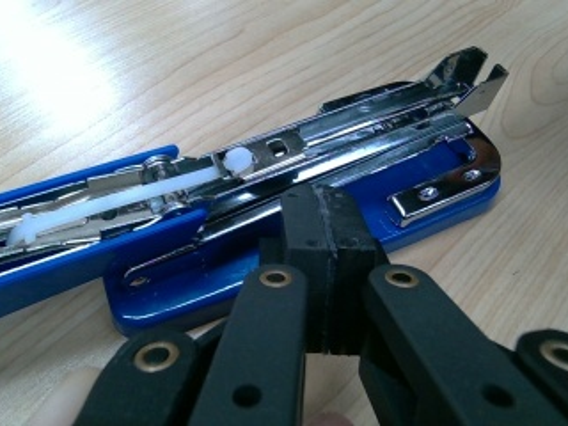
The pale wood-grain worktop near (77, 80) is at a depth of 0.164m.
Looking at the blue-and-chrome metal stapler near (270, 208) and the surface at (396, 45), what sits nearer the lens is the blue-and-chrome metal stapler near (270, 208).
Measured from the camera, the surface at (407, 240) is 0.121m away.
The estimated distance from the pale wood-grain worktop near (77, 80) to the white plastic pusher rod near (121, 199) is 0.102m.
